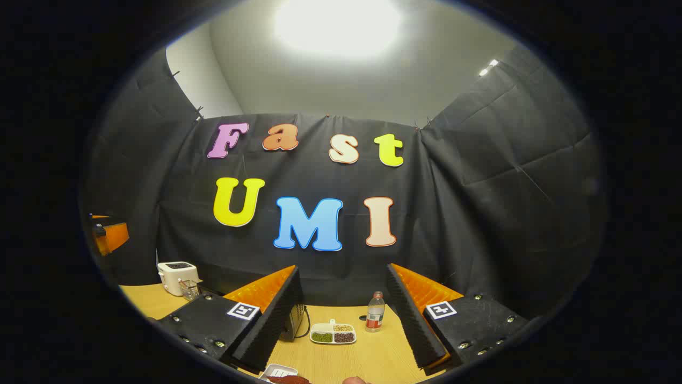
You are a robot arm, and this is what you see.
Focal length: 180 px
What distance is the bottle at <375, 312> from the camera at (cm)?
45.7cm

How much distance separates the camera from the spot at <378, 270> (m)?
0.842m

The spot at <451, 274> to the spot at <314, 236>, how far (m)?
0.779m

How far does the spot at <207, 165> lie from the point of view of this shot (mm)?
911mm

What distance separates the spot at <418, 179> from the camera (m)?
1.069m

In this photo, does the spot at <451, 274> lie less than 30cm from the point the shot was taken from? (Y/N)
N

